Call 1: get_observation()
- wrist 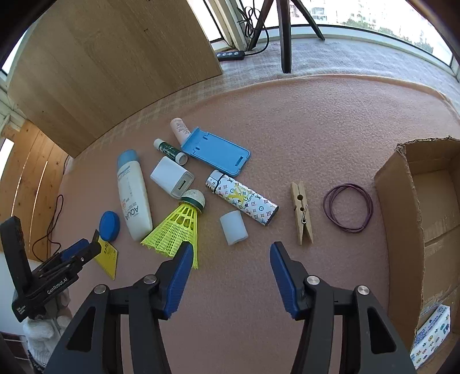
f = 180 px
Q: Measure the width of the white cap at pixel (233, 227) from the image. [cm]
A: 2.1 cm
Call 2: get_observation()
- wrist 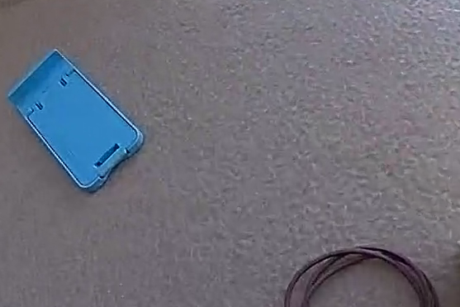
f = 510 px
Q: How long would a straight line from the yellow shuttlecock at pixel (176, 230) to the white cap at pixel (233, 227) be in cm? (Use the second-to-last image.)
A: 5.4 cm
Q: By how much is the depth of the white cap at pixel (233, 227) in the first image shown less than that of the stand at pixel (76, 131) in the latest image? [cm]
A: 6.1 cm
